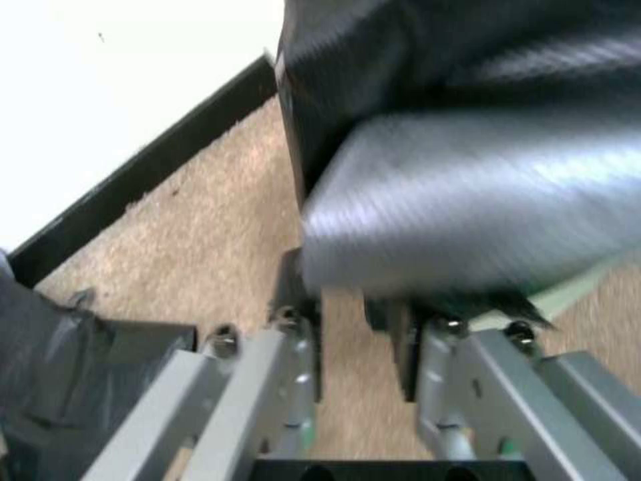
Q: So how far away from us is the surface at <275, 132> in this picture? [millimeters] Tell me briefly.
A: The surface at <275, 132> has a depth from the camera of 478 mm.
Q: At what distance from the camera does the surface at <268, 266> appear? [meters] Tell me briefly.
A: Along the camera's viewing axis, the surface at <268, 266> is 0.405 m out.
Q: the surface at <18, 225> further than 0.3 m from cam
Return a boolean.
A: true
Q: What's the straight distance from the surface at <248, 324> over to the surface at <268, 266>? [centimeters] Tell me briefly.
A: As the crow flies, the surface at <248, 324> to the surface at <268, 266> is 5.8 cm.
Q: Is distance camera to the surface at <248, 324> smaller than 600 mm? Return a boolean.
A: true
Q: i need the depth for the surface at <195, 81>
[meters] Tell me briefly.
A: The surface at <195, 81> sits 0.445 m from the camera.
